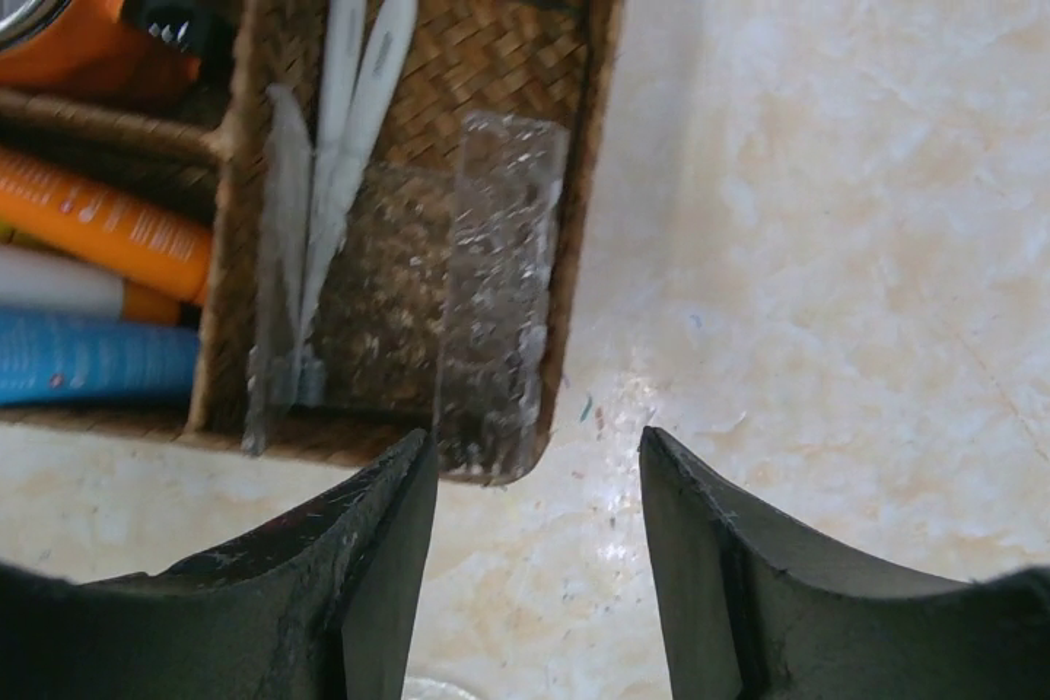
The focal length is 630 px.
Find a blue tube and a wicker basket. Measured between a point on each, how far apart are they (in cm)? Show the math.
Blue tube: pixel (19, 356), depth ~ 19.0 cm
Wicker basket: pixel (505, 57), depth ~ 26.7 cm
Offset across the image ~ 19.1 cm
Depth offset = 26.7 - 19.0 = 7.7 cm
Distance = sqrt(offset across the image**2 + depth offset**2) = sqrt(19.1**2 + 7.7**2) = 20.6 cm
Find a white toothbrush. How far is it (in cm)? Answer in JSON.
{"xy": [388, 44], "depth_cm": 25.6}
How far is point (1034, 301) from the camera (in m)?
0.309
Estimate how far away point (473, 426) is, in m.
0.194
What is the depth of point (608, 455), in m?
0.291
